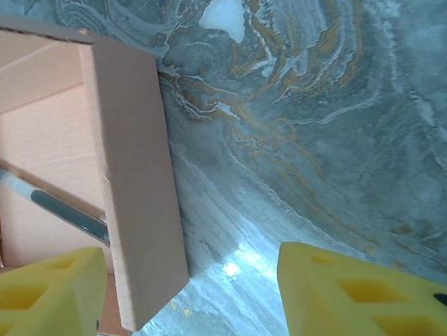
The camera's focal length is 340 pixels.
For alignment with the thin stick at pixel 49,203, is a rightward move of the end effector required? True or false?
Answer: False
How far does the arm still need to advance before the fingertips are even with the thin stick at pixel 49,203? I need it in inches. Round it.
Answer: About 3in
